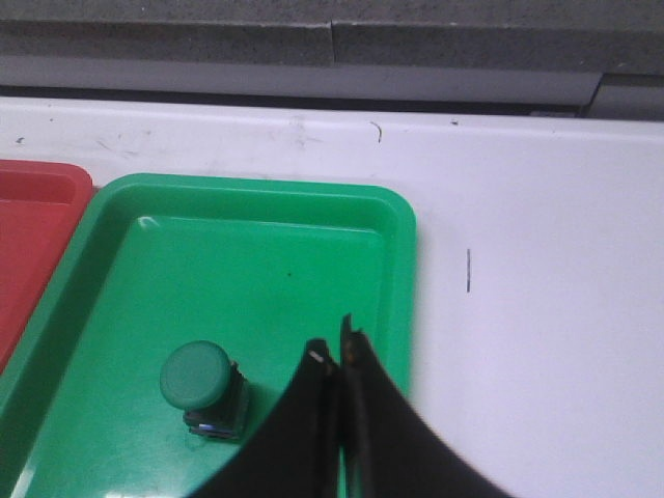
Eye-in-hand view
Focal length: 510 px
From the look of it, the spot at pixel (x=123, y=200) is 42.1 cm from the camera.
Looking at the spot at pixel (x=226, y=472) and the spot at pixel (x=178, y=335), the one further back is the spot at pixel (x=178, y=335).
The distance between the camera and the spot at pixel (x=251, y=339) comes out to 36.2 cm.
